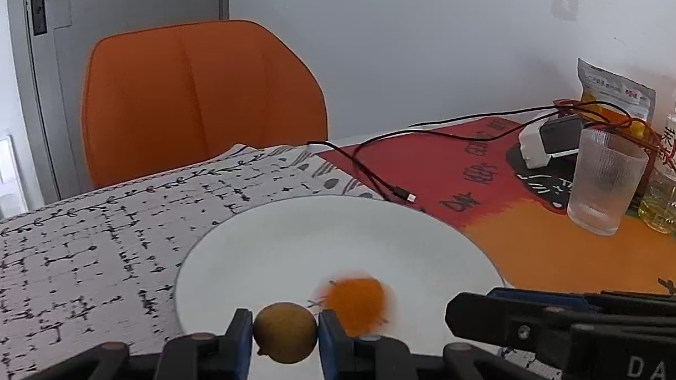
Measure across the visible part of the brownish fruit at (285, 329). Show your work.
True span ≈ 2.1 cm
Edge pixels: (285, 302), (285, 364)
Span in pixels = 364 - 302 = 62 px
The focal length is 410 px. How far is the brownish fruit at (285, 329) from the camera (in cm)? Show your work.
Depth = focal length * true span / span in pixels = 410 * 2.1 / 62 = 13.9 cm
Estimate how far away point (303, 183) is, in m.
0.437
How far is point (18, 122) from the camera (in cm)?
130.7
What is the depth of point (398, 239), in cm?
31.4
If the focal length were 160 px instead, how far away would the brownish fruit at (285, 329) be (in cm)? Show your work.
Depth = focal length * true span / span in pixels = 160 * 2.1 / 62 = 5.4 cm
